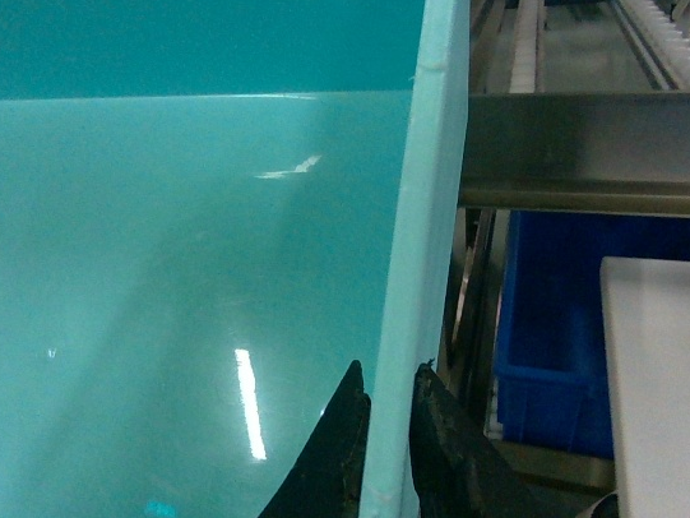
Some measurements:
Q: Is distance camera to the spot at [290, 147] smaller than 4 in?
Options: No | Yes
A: No
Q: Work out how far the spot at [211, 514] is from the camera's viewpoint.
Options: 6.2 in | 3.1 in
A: 6.2 in
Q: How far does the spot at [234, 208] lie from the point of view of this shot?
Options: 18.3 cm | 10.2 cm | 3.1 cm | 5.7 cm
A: 18.3 cm
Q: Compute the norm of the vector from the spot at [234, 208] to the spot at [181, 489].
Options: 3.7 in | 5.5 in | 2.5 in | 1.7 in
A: 3.7 in
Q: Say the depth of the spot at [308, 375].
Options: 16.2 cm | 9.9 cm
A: 16.2 cm
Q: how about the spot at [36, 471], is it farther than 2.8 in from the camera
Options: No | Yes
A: Yes
